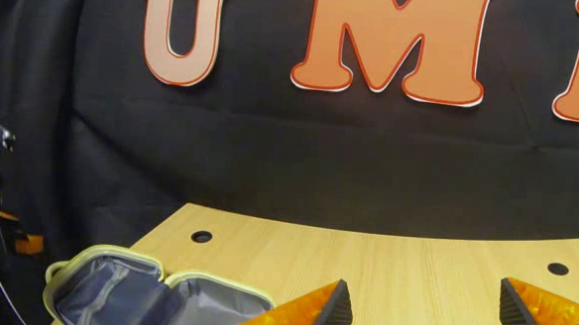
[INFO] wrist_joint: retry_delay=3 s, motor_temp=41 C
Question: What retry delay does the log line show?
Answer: The log line shows a retry delay of 3 s.

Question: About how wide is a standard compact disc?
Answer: A standard compact disc is about 12 centimetres across.

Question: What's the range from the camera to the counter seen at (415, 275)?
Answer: ~585 mm.

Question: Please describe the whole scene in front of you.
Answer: I see a light wooden table with an open zip-up case on its left side, lined in grey and edged in yellow-green. Behind the table hangs a dark cloth with big orange letters on it, and the orange and black fingers of my gripper show at the bottom.

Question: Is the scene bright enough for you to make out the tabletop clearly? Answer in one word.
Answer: Yes

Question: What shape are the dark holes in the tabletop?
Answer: The holes in the tabletop are round.

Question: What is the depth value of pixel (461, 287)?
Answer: ~524 mm.

